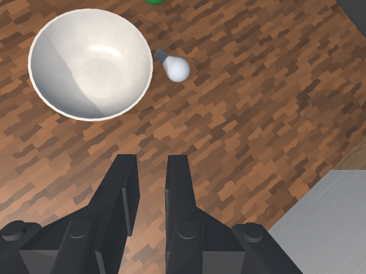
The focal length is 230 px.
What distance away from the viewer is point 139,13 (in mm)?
362

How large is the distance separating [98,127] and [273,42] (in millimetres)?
313

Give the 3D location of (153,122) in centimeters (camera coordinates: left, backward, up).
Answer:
(4.2, -34.2, 2.1)

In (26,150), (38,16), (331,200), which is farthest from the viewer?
(331,200)

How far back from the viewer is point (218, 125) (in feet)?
1.172

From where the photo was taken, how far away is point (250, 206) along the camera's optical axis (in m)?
0.348

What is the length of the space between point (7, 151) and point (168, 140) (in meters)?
0.211

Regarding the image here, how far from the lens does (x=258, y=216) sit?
0.347 meters

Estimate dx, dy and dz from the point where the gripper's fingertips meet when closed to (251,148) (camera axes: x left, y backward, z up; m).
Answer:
(-0.118, -0.268, -0.002)

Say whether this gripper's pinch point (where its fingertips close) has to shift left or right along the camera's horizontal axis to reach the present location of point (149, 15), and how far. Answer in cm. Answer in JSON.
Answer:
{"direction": "left", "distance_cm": 4.1}

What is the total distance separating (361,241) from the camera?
0.454 m

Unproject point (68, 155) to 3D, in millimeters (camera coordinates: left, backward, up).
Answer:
(154, -317, -25)

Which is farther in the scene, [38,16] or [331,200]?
[331,200]

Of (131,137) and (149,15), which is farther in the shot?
(149,15)

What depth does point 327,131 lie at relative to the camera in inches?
15.22

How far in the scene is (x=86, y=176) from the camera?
31.7 centimetres

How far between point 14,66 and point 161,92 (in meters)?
0.204

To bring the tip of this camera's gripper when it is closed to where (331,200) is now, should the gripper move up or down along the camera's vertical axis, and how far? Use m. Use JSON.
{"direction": "down", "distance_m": 0.152}

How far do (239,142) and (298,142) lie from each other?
99mm

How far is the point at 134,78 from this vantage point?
0.333 metres

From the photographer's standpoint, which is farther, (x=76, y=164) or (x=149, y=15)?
(x=149, y=15)

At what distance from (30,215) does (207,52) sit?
1.109ft

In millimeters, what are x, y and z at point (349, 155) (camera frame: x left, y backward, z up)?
(-824, -1156, -90)

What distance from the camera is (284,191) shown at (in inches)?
14.15

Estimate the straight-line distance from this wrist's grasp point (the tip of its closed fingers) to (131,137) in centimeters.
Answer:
24.9

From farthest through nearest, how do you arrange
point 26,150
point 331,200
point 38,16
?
point 331,200 > point 38,16 > point 26,150
